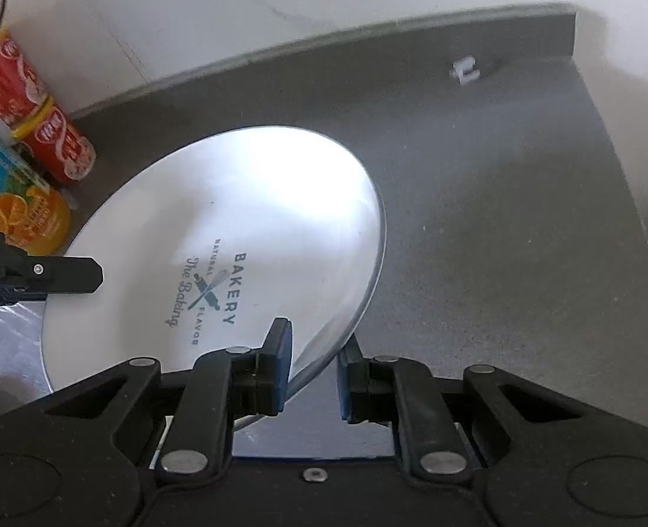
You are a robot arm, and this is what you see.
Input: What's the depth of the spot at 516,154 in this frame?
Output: It's roughly 28.2 centimeters from the lens.
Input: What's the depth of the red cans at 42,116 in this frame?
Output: It's roughly 37.7 centimeters from the lens.
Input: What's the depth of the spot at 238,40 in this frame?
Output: It's roughly 35.7 centimeters from the lens.
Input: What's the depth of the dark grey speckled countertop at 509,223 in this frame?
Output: It's roughly 25.9 centimeters from the lens.
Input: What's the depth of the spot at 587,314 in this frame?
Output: It's roughly 21.4 centimeters from the lens.
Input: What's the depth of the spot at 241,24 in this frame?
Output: It's roughly 34.2 centimeters from the lens.
